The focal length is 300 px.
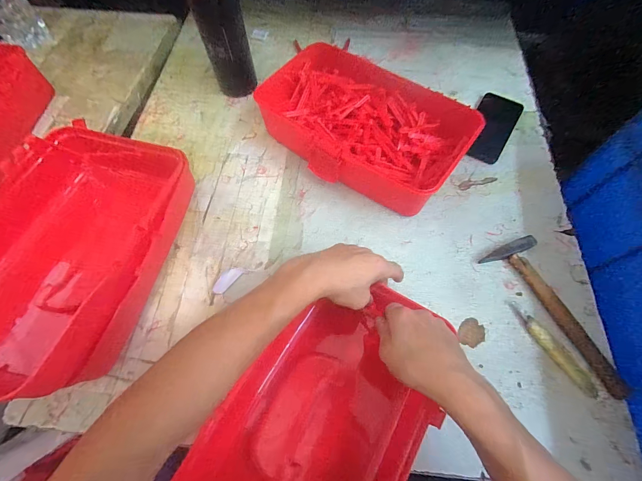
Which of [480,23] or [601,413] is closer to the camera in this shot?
[601,413]

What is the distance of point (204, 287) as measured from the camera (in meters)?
0.457

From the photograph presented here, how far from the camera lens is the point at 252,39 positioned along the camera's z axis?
28.27 inches

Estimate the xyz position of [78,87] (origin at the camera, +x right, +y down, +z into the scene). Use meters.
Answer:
(-0.514, -0.324, 0.637)

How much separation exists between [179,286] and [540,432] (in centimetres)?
52.7

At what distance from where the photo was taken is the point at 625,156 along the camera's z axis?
0.451 metres

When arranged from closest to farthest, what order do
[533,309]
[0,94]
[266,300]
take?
1. [266,300]
2. [533,309]
3. [0,94]

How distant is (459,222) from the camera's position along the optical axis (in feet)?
1.622

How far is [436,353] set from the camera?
277mm

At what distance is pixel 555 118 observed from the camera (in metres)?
0.694

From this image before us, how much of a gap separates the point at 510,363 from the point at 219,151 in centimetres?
59.1

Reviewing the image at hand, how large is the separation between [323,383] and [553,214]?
459mm

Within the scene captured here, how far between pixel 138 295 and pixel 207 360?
20.9cm

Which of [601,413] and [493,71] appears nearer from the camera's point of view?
[601,413]

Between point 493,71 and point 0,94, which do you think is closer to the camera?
point 0,94

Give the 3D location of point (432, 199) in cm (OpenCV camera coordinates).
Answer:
(19.2, -6.9, 51.2)

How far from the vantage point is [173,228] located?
0.467 m

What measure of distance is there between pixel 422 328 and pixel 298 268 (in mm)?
140

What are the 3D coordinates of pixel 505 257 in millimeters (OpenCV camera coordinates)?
(281, 26, 453)

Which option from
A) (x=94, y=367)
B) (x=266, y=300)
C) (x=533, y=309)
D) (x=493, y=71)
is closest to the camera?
(x=266, y=300)

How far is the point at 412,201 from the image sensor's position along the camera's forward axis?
486 mm

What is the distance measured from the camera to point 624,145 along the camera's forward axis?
0.457m

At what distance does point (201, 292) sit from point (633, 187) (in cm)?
65.3
